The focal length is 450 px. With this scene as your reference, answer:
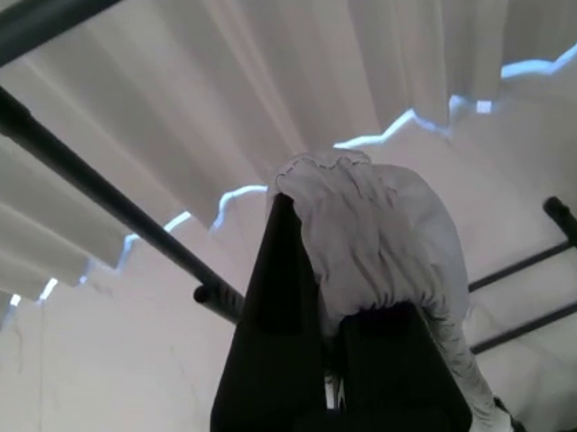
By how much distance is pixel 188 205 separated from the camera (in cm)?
140.6

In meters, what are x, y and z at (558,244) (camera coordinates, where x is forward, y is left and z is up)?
(1.161, -0.696, -0.074)

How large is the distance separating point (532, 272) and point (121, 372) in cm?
121.6

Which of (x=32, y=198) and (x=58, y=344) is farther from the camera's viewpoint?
(x=58, y=344)

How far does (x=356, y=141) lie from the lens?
4.817 ft

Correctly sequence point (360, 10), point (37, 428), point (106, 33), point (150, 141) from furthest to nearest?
point (37, 428)
point (150, 141)
point (360, 10)
point (106, 33)

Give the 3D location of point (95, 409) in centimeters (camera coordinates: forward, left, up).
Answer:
(134.4, 58.9, -59.3)

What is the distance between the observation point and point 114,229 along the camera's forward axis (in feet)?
4.972

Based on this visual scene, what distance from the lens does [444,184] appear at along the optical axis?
4.381ft

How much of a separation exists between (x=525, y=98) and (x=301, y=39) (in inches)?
30.32

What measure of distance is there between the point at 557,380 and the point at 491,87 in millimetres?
834

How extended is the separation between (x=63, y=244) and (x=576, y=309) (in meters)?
1.487

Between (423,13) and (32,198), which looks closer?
(423,13)

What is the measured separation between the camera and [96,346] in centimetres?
144.7

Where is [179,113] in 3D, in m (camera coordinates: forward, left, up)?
(1.187, 0.294, 0.279)

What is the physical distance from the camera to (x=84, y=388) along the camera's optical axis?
1.387 m

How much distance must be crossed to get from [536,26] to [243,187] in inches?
39.24

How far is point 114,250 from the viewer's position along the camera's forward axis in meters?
1.554

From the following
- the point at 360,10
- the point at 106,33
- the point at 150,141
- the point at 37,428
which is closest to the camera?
the point at 106,33

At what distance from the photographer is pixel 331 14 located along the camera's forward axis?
1.048 m

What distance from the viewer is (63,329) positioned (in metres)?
1.514

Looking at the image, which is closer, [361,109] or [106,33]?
[106,33]

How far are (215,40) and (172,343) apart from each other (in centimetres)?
89.9
